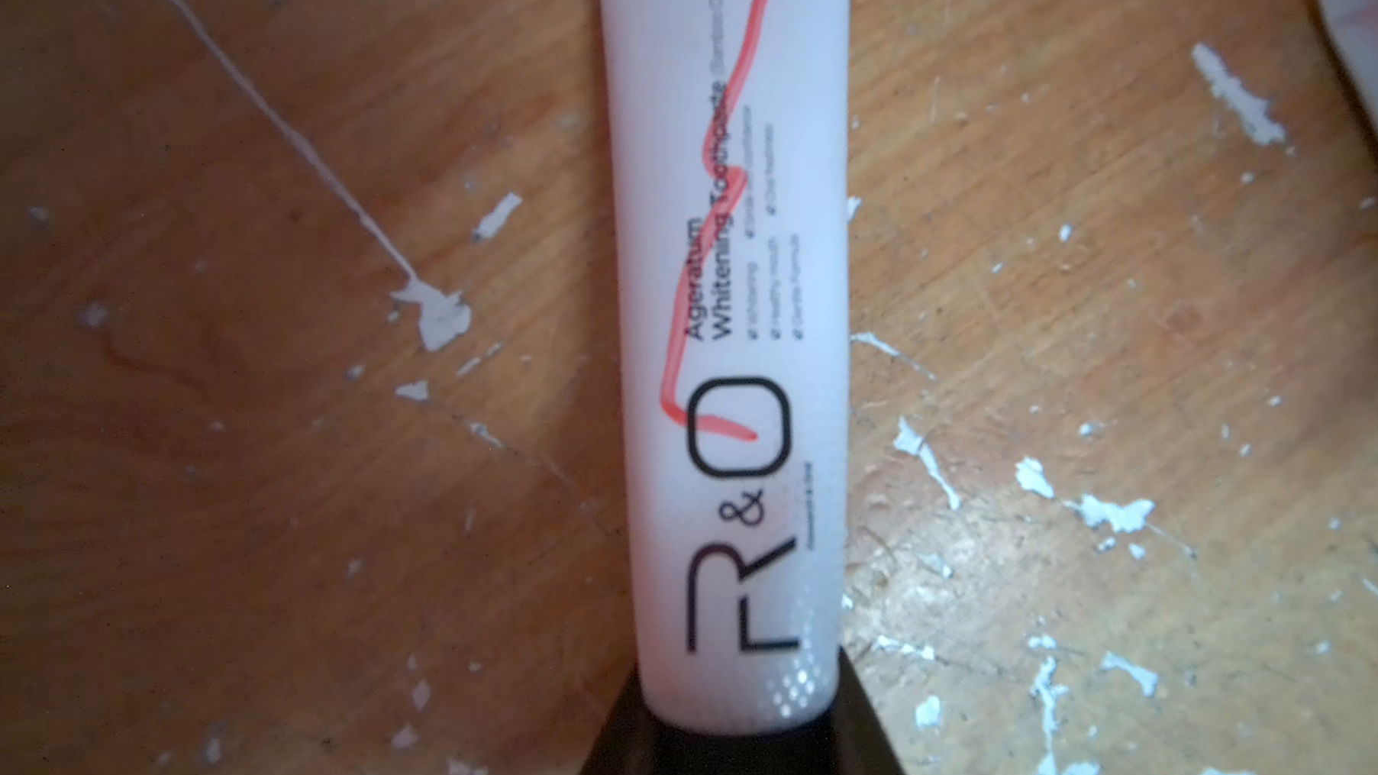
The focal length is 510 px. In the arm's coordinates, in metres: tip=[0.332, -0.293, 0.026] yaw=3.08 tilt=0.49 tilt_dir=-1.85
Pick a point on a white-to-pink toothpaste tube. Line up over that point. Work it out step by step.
White-to-pink toothpaste tube: at (725, 15)
Going straight down, the gripper lands at: (733, 655)
Error right in the image ≈ -0.003 m
Error up in the image ≈ 0.101 m
Image right, in the arm's axes = (cos(yaw), sin(yaw)) = (cos(3.08), sin(3.08)) = (-0.998, 0.062)
Image up, in the arm's axes = (-sin(yaw), cos(yaw)) = (-0.062, -0.998)
Move = error right · image right + error up · image up = -0.003 · (-0.998, 0.062) + 0.101 · (-0.062, -0.998) = (-0.003, -0.101) m
New position = tip + move = (0.332, -0.293) + (-0.003, -0.101) = (0.329, -0.394) m
Distance to move = √((-0.003)² + (-0.101)²) = 0.101 m
Lined up before the move (within 0.02 m)? 0.101 ≥ 0.02, so no
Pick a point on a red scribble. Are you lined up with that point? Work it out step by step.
Red scribble: at (725, 206)
Going straight down, the gripper lands at: (733, 655)
Error right in the image ≈ -0.004 m
Error up in the image ≈ 0.074 m
Image right, in the arm's axes = (cos(yaw), sin(yaw)) = (cos(3.08), sin(3.08)) = (-0.998, 0.062)
Image up, in the arm's axes = (-sin(yaw), cos(yaw)) = (-0.062, -0.998)
Move = error right · image right + error up · image up = -0.004 · (-0.998, 0.062) + 0.074 · (-0.062, -0.998) = (-0.001, -0.074) m
New position = tip + move = (0.332, -0.293) + (-0.001, -0.074) = (0.331, -0.367) m
Distance to move = √((-0.001)² + (-0.074)²) = 0.074 m
Lined up (within 0.02 m)? 0.074 ≥ 0.02, so no
